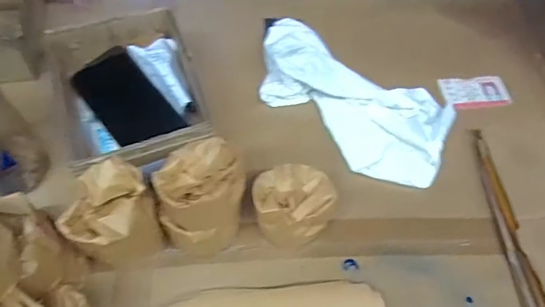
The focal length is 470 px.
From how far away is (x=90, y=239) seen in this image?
409 millimetres

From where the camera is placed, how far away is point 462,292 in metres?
0.509

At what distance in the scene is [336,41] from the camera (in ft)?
2.523

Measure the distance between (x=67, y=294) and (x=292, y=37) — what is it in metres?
0.415

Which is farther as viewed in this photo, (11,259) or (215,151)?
(215,151)

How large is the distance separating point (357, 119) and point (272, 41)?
161 millimetres

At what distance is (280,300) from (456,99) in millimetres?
381

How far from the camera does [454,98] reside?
658mm

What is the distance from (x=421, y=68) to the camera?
2.445 ft

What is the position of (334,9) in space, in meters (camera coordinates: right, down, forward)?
(0.098, -0.228, 0.748)

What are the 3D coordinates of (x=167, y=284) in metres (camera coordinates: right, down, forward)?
(-0.109, 0.137, 0.496)

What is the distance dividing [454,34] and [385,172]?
29.2cm

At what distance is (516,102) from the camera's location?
656mm

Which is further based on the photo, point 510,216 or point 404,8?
point 404,8

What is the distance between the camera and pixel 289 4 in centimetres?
74.1

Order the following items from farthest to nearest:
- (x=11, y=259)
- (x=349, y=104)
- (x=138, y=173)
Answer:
(x=349, y=104)
(x=138, y=173)
(x=11, y=259)

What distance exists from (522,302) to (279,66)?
389mm

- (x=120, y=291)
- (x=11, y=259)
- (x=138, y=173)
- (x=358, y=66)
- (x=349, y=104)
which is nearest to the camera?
(x=11, y=259)

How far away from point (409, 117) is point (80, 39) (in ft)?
1.382

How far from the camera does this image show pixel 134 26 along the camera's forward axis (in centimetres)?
58.8

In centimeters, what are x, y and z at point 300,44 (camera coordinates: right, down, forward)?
(3.8, -14.8, 64.0)

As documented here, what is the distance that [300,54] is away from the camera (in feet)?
2.053

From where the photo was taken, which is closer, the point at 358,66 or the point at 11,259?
the point at 11,259
